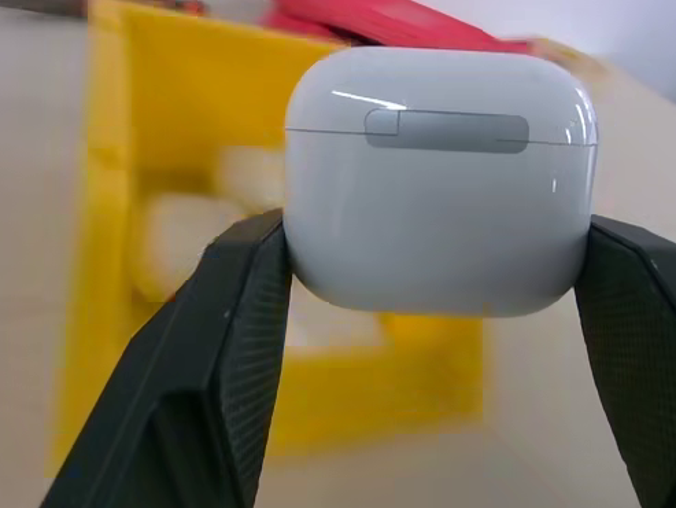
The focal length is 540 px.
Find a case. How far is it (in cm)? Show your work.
Location: (443, 177)
Endpoints: (285, 174), (591, 189)
Apparent span = √((591 - 285)² + (189 - 174)²) = 306 px
Real span ≈ 4.9 cm
Depth = focal length × real span / apparent span = 540 × 4.9 / 306 = 8.6 cm
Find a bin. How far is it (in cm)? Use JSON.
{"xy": [107, 206], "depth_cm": 14.4}
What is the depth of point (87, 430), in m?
0.06
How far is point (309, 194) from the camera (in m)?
0.09
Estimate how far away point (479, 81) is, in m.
0.08
